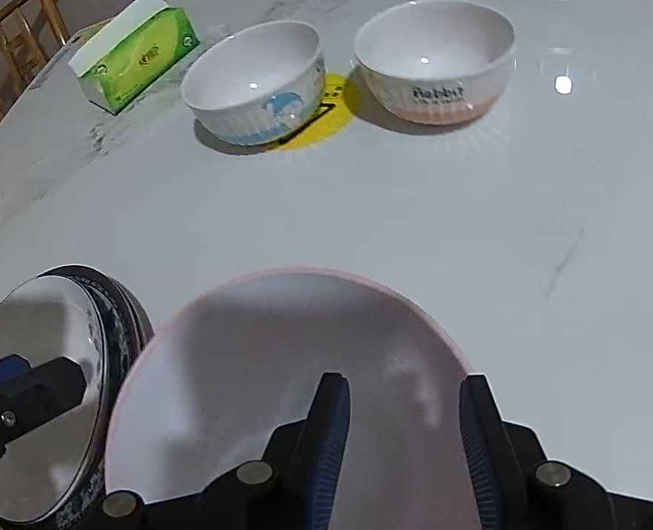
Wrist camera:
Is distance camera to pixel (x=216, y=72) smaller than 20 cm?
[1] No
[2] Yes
[1] No
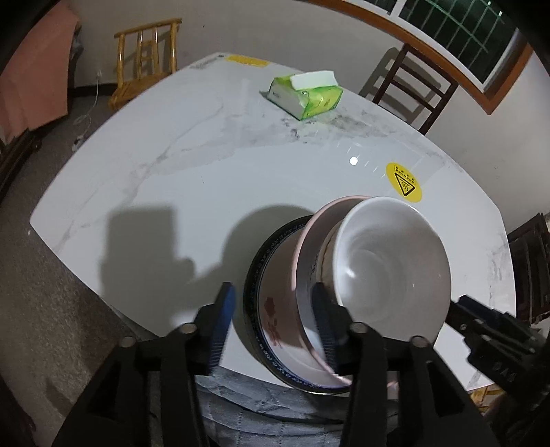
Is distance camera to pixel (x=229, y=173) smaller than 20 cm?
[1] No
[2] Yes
[1] No
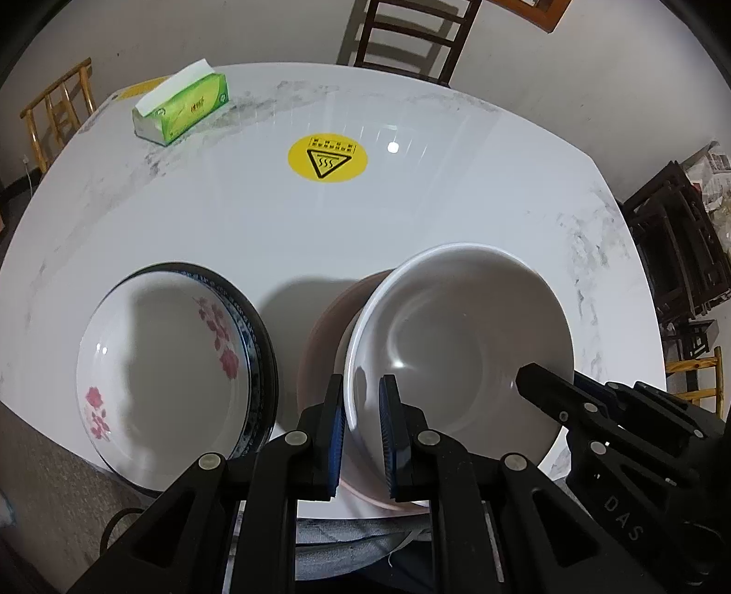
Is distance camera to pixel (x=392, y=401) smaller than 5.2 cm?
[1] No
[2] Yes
[1] No
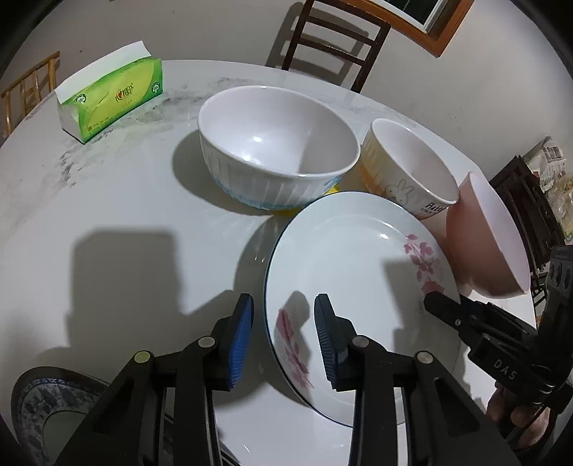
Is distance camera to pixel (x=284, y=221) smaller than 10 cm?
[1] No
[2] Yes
[1] No
